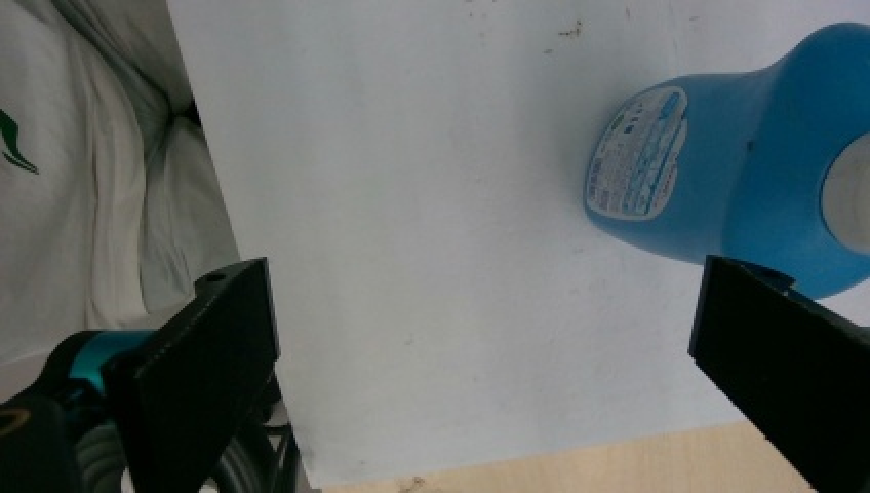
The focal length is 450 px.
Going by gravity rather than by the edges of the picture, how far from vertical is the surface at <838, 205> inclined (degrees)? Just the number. 0
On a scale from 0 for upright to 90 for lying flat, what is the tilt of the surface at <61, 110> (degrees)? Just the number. 21
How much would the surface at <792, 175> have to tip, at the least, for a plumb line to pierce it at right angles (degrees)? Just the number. 58
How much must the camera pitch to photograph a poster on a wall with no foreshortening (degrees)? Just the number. 79
